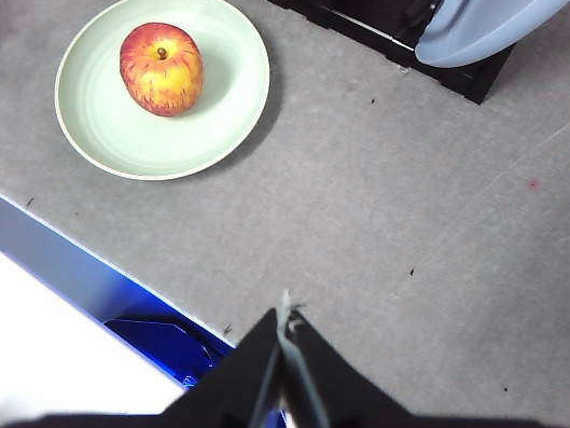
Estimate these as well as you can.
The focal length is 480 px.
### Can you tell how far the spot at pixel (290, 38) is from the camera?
around 48.7 centimeters

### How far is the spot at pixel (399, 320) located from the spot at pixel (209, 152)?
around 22.1 centimeters

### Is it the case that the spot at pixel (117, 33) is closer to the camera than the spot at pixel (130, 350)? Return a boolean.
false

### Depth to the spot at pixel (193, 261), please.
around 42.1 centimeters

